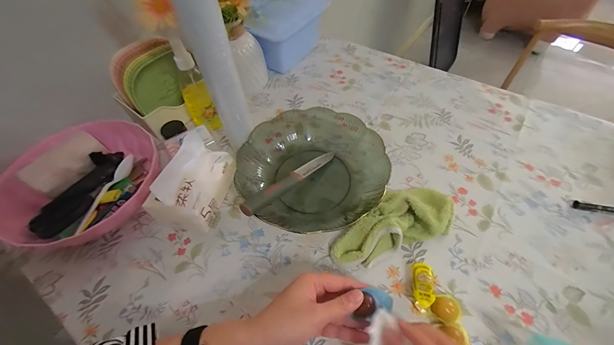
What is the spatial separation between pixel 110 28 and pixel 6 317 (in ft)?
2.00

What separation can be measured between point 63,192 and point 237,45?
404 millimetres

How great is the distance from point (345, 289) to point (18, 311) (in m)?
0.70

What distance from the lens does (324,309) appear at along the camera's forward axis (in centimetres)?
27.9

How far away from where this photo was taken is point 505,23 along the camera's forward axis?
1.96m

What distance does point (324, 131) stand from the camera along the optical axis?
0.52 m

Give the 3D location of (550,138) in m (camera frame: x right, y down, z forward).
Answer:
(0.455, -0.064, 0.500)

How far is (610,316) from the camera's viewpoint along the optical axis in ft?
1.09

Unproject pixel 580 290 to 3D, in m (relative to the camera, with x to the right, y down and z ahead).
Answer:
(0.361, 0.156, 0.353)

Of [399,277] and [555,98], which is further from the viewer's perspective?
[555,98]

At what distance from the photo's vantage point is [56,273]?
40.0 centimetres

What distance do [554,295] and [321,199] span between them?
33.5 centimetres

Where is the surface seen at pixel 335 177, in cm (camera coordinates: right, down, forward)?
(5.1, 1.0, 47.5)

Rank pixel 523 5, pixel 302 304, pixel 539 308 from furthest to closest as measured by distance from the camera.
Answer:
pixel 523 5, pixel 539 308, pixel 302 304

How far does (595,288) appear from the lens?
35.3cm

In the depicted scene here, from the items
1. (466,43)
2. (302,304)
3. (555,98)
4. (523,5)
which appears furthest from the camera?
(466,43)

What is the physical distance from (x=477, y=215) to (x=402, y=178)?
0.12m

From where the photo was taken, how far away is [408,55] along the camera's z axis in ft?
7.18

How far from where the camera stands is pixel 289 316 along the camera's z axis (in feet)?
0.90

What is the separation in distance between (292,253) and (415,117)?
37.3 cm

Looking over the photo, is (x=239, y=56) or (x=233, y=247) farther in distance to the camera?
(x=239, y=56)

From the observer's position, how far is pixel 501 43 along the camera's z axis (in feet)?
6.72

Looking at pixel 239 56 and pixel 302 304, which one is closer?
pixel 302 304
